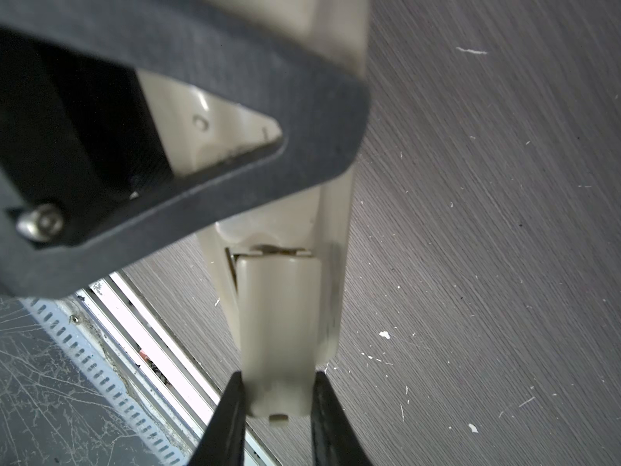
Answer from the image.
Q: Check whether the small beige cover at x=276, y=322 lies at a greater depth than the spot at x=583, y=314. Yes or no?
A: no
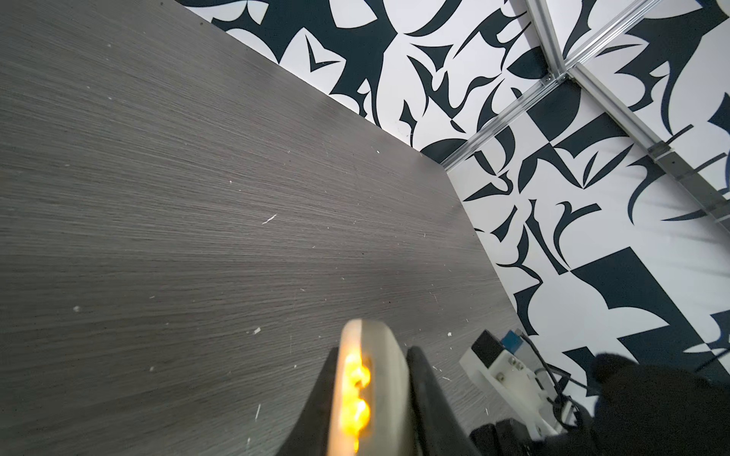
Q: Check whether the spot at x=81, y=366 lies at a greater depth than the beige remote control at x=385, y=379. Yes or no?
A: yes
